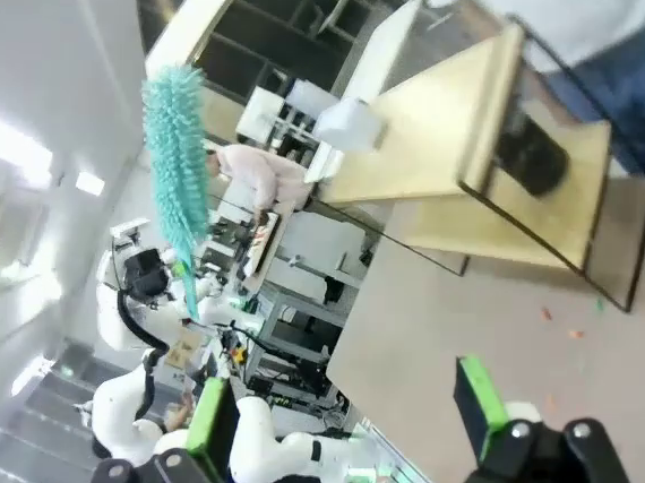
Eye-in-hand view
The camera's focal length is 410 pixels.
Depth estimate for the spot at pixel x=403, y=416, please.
about 79 cm
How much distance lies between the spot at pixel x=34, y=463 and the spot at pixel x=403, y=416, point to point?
about 342 cm
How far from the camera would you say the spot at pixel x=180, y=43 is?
about 479 cm
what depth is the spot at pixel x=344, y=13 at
about 526 cm
